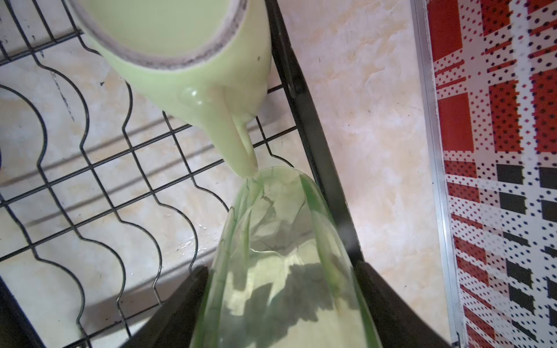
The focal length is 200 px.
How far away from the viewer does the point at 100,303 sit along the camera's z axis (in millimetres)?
193

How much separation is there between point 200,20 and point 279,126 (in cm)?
13.2

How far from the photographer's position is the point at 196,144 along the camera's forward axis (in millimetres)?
184

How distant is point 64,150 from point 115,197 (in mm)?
56

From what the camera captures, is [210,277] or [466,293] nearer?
[210,277]

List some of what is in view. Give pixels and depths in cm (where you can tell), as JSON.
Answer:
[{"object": "translucent green tumbler", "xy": [283, 241]}, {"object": "pale-green mug", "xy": [186, 75], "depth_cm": 7.4}]

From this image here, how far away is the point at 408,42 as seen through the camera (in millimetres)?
209

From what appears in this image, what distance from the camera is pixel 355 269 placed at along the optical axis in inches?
3.66

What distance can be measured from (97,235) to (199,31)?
0.692ft

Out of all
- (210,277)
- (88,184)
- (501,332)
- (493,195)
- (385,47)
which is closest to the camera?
(210,277)

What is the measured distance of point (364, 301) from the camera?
7.6 cm

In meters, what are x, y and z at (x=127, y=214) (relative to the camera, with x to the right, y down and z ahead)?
(-0.145, 0.038, 0.184)

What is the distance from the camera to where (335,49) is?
199 millimetres

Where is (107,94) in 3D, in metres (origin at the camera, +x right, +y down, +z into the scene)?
(-0.153, -0.063, 0.172)

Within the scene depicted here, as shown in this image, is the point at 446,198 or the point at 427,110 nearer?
the point at 427,110

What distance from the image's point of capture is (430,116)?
27.2cm

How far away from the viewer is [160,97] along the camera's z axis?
81mm
